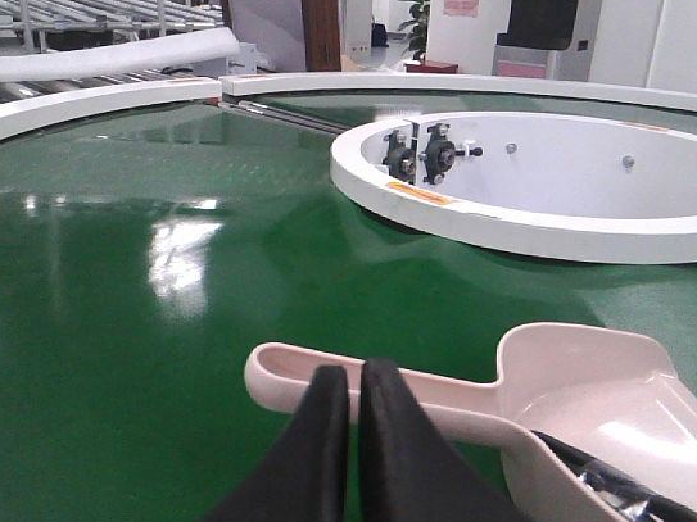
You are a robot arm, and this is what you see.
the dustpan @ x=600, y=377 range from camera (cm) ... 42.2
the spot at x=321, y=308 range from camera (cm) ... 51.0
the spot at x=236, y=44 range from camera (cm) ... 176.1
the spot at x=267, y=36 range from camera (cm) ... 207.3
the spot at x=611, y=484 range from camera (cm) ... 29.8
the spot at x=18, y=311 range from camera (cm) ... 48.3
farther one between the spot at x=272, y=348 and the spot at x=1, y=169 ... spot at x=1, y=169
